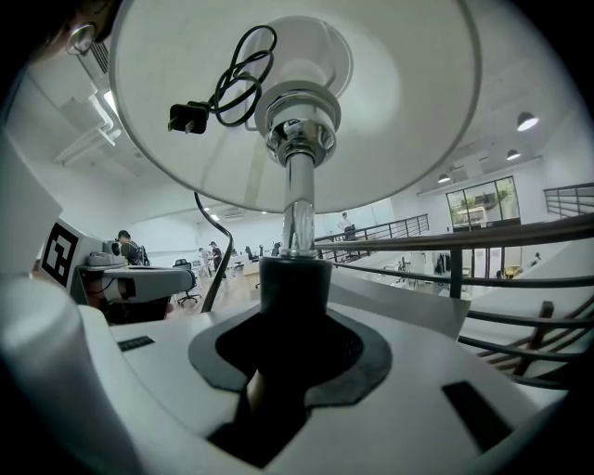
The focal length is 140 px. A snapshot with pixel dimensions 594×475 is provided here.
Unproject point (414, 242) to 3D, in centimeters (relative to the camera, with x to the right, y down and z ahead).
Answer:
(66.9, 3.6, 65.8)

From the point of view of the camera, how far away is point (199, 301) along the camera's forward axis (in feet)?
10.305

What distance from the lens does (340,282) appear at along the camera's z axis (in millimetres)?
999

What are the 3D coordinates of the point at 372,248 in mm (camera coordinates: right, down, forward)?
(566, 88, 965)

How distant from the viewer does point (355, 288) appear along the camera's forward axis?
0.842 m

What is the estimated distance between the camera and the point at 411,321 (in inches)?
15.83

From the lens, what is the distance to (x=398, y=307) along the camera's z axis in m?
0.516

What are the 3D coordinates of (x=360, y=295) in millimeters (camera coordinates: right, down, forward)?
(370, 343, 734)

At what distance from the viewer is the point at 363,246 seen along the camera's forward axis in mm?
1048

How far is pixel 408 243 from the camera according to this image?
0.691 m

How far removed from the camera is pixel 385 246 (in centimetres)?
85.1

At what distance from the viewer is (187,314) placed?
2.415m
